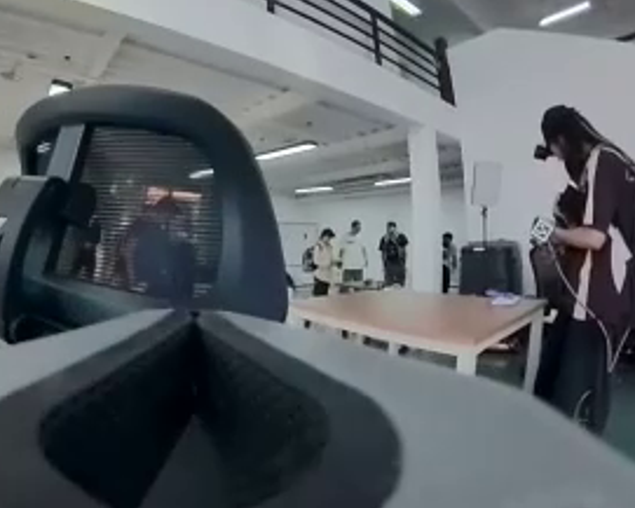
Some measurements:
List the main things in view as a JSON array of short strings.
["mesh-backed chair", "wooden-topped table", "people", "white pillar", "black railing", "ceiling lights", "dark gripper"]

Is the spot at [73, 148] farther from the camera than the spot at [472, 167], or is it the other way around?
In terms of distance to the camera, between the spot at [73, 148] and the spot at [472, 167] the larger belongs to the spot at [472, 167].

What's the camera depth reading for the spot at [366, 101]?
The distance from the camera to the spot at [366, 101] is 3.01 meters.

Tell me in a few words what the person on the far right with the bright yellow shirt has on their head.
A dark cap, but the shirt is dark with light panels, not yellow.

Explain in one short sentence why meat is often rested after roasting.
Resting lets the juices settle so the meat stays moist when it is cut.

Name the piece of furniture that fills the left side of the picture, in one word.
Chair

Tell me if the spot at [481, 139] is farther away than the chair at pixel [137, 200]. True or false?
true

